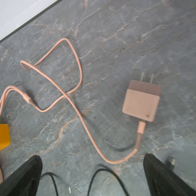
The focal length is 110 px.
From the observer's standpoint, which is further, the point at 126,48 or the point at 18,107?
the point at 18,107

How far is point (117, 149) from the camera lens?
0.560 ft

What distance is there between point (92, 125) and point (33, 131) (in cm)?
13.4

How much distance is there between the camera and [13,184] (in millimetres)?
60

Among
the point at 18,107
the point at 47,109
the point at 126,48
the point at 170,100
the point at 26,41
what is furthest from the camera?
the point at 26,41

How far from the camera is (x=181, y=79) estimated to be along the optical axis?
162 mm

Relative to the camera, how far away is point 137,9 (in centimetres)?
20.1

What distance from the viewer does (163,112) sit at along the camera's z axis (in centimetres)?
16.1

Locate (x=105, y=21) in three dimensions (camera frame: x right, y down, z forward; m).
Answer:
(0.013, -0.142, 0.218)

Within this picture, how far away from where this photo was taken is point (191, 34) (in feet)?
0.550

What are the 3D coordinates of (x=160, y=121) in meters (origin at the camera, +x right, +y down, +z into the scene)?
(0.088, 0.031, 0.161)

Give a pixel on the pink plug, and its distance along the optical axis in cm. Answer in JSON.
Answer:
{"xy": [141, 101], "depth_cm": 14.7}

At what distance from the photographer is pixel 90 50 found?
0.216 m

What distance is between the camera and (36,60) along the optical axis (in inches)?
10.23

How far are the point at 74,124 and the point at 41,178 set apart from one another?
4.51 inches

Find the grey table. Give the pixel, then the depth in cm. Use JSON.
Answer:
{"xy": [193, 50], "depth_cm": 16.3}

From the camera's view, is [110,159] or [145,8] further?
[145,8]

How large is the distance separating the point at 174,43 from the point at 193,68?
45 mm

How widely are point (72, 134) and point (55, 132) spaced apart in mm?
38
